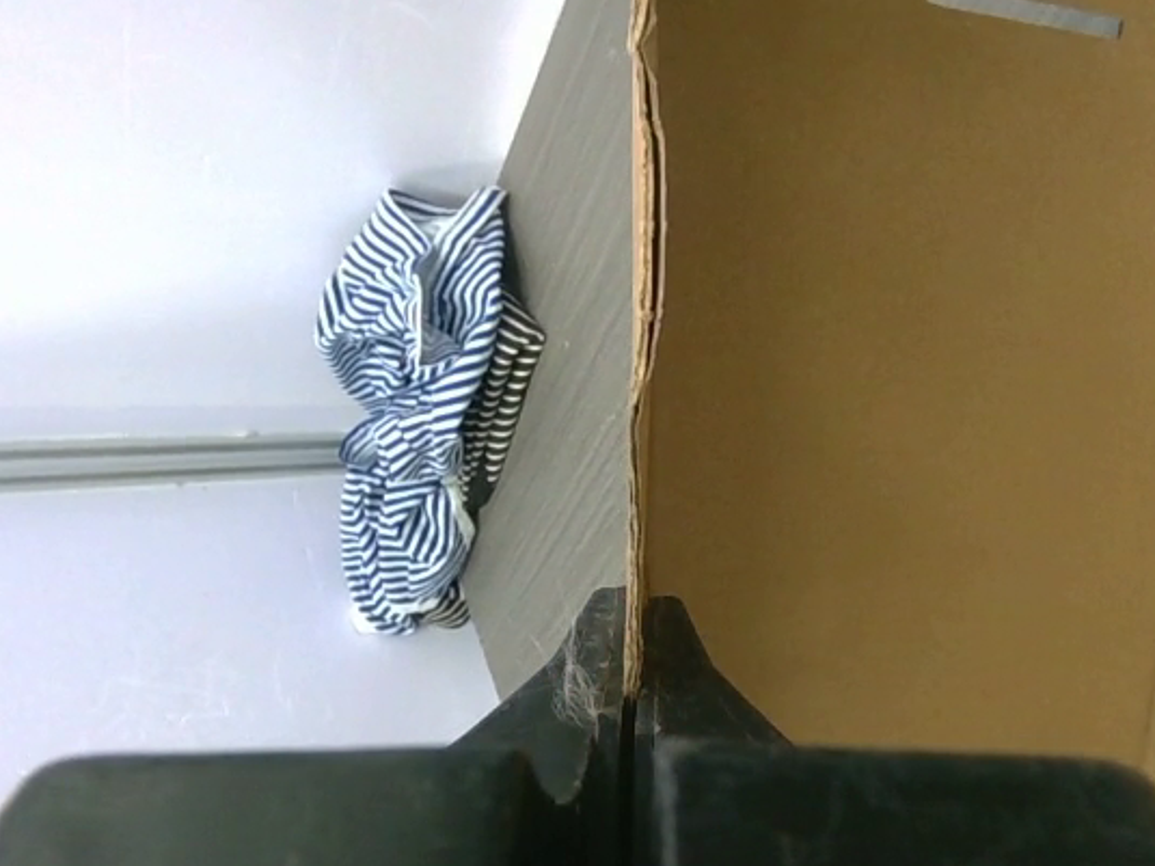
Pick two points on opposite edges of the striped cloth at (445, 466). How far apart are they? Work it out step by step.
Physical size: about 35.2 cm
Edges: (412, 197), (464, 621)
Size in pixels = sqrt((464 - 412)^2 + (621 - 197)^2) = 427 px
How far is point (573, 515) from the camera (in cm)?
56.2
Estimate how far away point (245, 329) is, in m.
0.673
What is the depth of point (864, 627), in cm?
18.0
